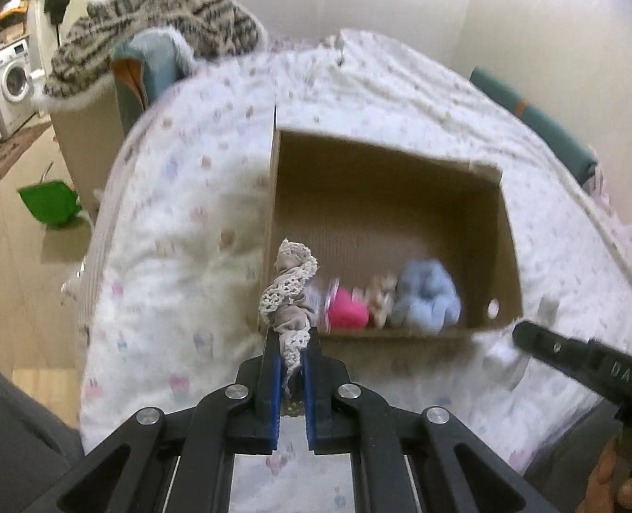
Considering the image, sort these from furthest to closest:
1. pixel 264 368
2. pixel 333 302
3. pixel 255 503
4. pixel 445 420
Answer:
pixel 333 302, pixel 255 503, pixel 264 368, pixel 445 420

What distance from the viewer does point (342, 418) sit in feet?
0.236

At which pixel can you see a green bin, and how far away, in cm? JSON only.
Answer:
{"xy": [53, 203], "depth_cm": 71.9}

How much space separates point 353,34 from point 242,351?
1.475 metres

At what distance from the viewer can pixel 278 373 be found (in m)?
0.089

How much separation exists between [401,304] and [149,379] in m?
0.271

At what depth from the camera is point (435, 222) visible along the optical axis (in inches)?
15.18

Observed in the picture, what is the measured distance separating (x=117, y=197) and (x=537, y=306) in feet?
2.232

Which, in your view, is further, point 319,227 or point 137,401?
point 319,227

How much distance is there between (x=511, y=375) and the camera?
146 mm

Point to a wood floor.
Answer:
(13, 259)

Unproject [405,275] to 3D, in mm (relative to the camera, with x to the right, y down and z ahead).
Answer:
(102, 21, 317)

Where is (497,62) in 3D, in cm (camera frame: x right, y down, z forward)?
(114.8, -118.3, 121.1)

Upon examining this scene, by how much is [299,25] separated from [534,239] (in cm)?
155.0

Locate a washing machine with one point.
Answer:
(13, 81)

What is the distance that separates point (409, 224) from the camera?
14.76 inches

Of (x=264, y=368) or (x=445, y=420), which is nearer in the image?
(x=445, y=420)

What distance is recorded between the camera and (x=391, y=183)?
334mm

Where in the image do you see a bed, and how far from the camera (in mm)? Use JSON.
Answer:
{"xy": [182, 240], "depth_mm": 318}

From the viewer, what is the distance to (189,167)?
0.389 m

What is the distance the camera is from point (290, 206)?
34.6cm
